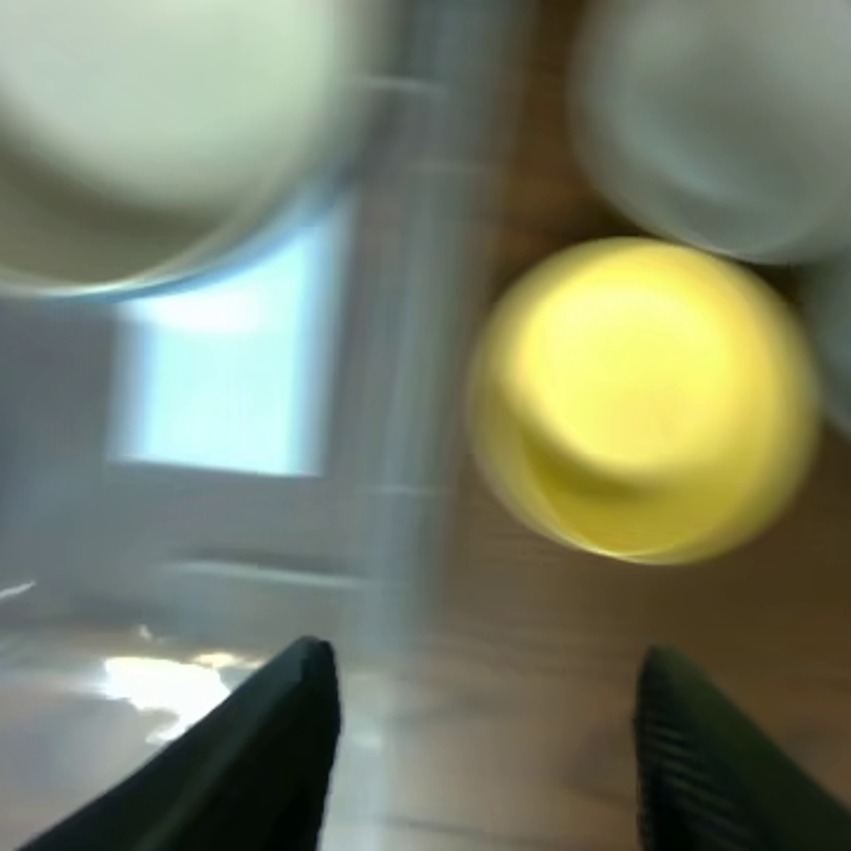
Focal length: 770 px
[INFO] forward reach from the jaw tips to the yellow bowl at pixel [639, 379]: 23.9 cm
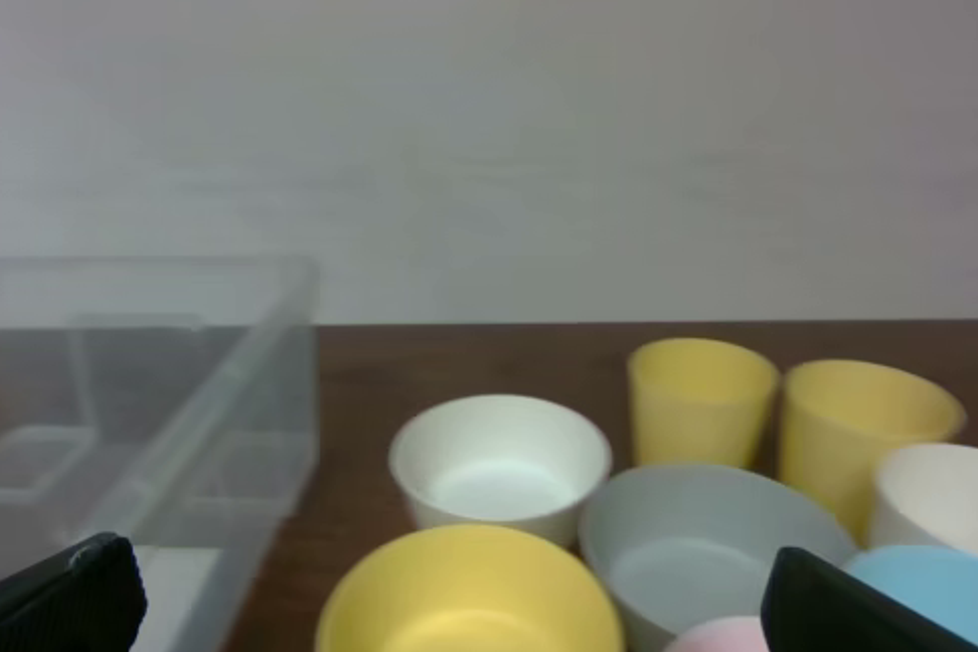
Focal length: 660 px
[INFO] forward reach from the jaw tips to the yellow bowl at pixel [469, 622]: 15.7 cm
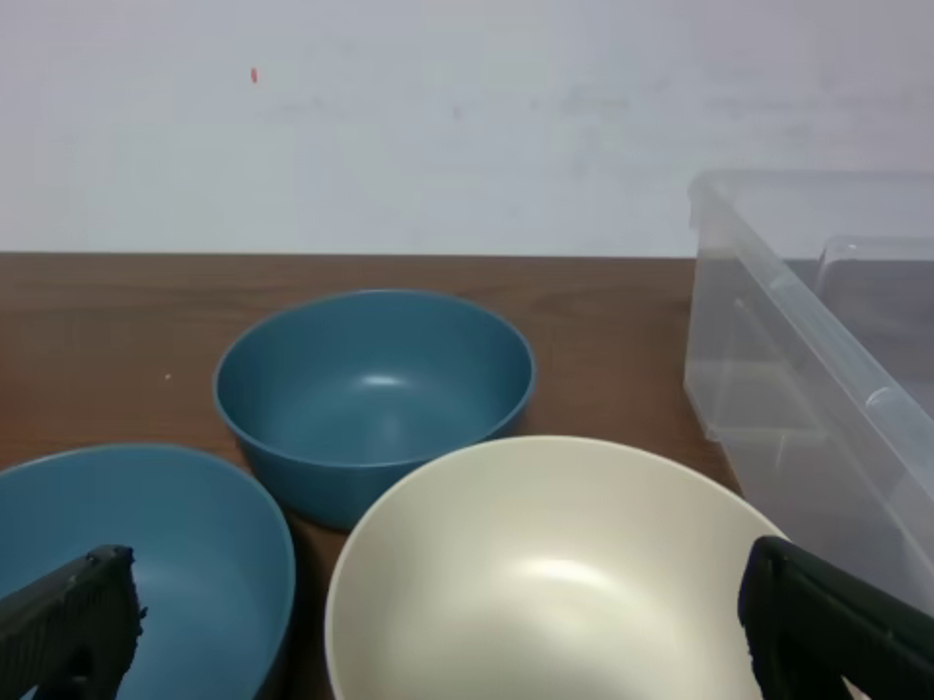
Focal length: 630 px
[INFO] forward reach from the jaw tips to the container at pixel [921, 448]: 6.8 cm
